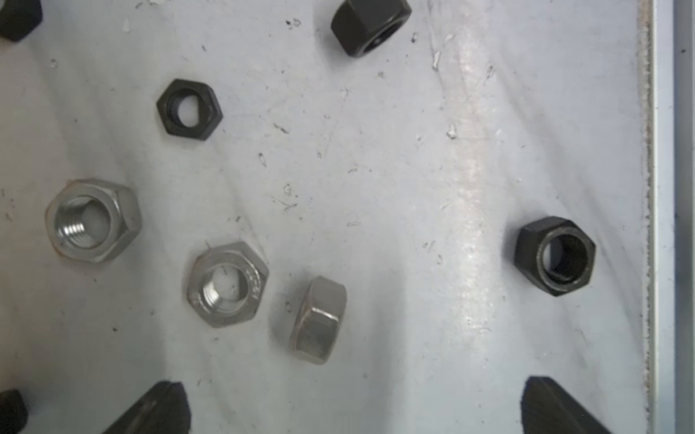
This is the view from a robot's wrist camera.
What's the camera depth reading for the spot at (646, 140)?
Answer: 6.0 inches.
Straight-line distance, the spot at (86, 142) to the spot at (356, 430)?
Answer: 5.4 inches.
Depth reading at the spot at (138, 139)?
Answer: 5.0 inches.
How far off is the spot at (144, 284) from the spot at (424, 95)?
Answer: 4.6 inches.
What's the camera's distance to the spot at (356, 430)?
Answer: 6.0 inches.
Based on this photo, what's the distance between the spot at (138, 139) and the spot at (12, 59)?
Answer: 1.8 inches.
What is the depth value of the spot at (424, 95)?
Answer: 5.5 inches.
